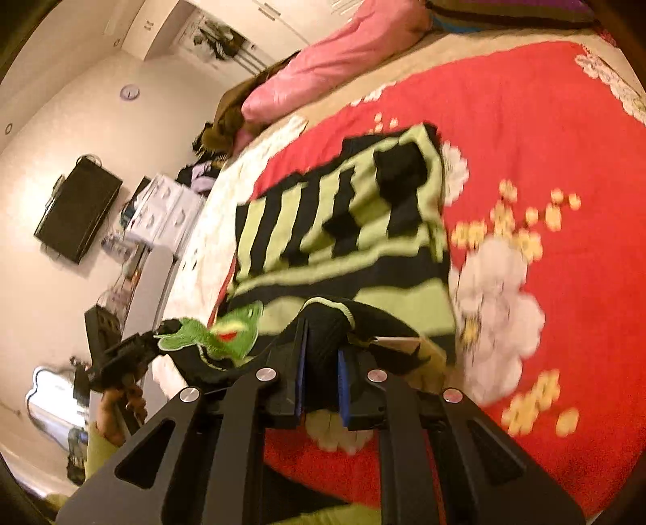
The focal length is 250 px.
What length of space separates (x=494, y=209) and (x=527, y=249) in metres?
0.06

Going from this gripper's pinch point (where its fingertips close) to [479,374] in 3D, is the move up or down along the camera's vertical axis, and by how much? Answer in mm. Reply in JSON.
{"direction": "down", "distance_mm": 45}

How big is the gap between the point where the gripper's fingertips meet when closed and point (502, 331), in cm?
13.7

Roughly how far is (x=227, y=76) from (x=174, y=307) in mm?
3364

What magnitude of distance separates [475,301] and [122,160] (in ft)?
8.28

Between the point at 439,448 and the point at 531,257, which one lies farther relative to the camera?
the point at 531,257

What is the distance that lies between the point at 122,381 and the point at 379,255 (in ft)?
1.26

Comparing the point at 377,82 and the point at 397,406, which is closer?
the point at 397,406

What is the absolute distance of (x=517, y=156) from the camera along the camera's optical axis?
18.8 cm

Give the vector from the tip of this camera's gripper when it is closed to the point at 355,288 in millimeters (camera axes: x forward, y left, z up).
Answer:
(142, -37, 11)

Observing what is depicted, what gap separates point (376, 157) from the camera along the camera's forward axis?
28.0 cm

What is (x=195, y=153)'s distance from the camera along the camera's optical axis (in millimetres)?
2135

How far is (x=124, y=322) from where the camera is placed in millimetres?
1190

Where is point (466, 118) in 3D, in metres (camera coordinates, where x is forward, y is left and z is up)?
(0.257, -0.203, 0.205)

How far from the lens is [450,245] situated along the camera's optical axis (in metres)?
0.22

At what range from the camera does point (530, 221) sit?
0.16 metres

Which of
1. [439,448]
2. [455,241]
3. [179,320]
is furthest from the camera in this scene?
[179,320]

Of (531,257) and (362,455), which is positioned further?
(362,455)

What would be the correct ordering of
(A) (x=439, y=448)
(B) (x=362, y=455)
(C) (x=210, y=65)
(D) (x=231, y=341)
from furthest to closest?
(C) (x=210, y=65)
(D) (x=231, y=341)
(B) (x=362, y=455)
(A) (x=439, y=448)

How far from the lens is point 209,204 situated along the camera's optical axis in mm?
997

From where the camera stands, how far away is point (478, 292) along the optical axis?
173 millimetres

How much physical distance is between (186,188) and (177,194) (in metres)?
0.10

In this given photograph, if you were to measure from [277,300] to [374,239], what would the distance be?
0.16 metres

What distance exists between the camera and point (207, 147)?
40.99 inches

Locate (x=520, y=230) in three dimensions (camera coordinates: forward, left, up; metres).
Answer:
(0.168, -0.180, 0.032)

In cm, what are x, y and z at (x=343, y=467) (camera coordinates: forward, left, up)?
(18.0, -2.2, -19.5)

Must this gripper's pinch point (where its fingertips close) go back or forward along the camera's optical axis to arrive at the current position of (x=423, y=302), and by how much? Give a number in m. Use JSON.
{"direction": "forward", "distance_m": 0.061}
